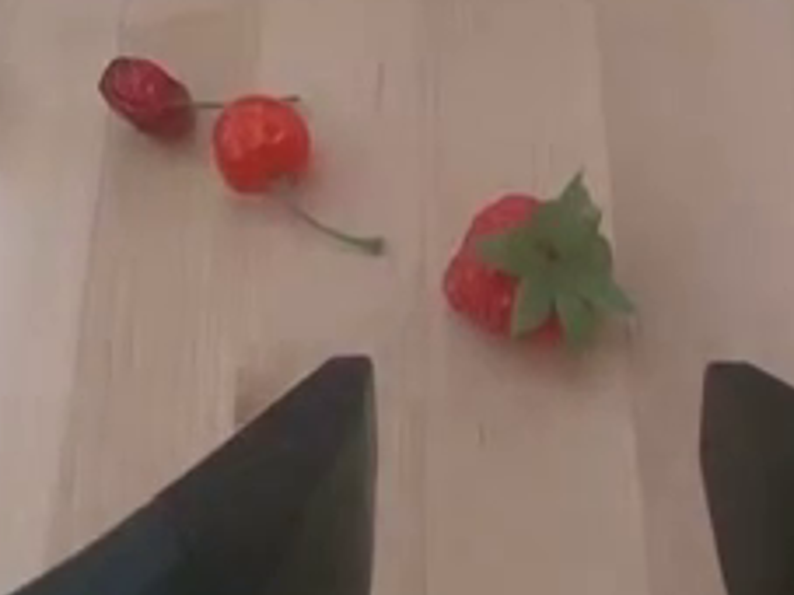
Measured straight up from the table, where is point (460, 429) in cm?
Its height is 0.0 centimetres.

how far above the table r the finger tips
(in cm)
The drop is 13.2 centimetres.

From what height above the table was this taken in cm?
It's 23.7 centimetres up.

